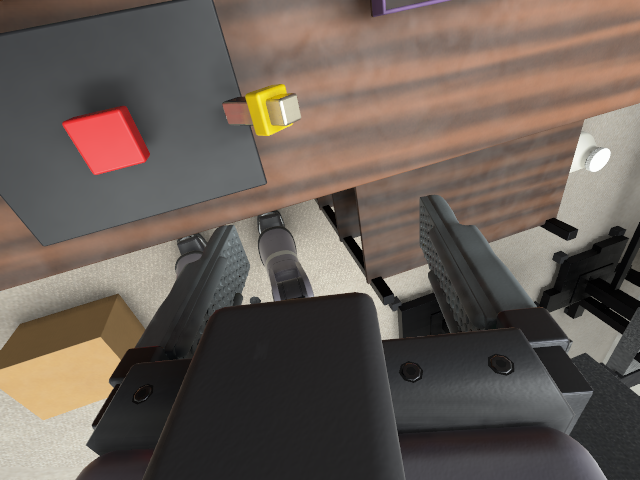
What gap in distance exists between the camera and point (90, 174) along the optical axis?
0.222 m

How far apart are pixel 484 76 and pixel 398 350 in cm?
39.1

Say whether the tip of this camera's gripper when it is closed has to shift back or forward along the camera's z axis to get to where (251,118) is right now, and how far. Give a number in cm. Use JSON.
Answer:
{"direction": "forward", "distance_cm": 2.4}

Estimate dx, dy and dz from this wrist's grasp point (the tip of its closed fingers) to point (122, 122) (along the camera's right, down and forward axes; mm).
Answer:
(-125, -69, 31)

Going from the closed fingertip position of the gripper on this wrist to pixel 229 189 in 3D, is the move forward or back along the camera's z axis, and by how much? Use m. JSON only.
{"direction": "forward", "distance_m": 0.097}

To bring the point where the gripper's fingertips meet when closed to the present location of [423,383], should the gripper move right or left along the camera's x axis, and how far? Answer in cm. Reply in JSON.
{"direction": "right", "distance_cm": 1.7}

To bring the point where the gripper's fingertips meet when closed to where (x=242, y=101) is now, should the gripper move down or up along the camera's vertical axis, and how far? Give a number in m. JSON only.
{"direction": "up", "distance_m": 0.081}

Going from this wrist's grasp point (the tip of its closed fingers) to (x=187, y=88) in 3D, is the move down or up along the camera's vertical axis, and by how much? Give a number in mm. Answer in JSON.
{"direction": "up", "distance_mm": 101}

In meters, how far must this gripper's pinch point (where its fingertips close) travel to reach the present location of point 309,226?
1.097

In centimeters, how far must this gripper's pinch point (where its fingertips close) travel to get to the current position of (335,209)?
60.5

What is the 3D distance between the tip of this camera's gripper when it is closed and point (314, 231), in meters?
1.114

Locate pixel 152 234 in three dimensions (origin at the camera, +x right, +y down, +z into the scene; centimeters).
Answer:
(-18.4, -0.6, 33.8)

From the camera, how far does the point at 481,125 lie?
1.254 feet

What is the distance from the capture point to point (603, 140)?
145.7cm

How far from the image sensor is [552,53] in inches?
14.16

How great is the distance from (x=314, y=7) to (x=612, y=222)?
2296mm

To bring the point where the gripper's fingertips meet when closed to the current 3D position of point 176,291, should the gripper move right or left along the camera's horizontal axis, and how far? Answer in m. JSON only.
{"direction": "left", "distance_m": 0.059}

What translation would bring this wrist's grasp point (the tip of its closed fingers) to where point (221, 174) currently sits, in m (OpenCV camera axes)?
(-0.083, -0.049, 0.089)

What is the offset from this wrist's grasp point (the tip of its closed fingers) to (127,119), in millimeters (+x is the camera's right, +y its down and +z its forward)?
(-125, -72, 35)

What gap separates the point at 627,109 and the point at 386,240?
1603 millimetres
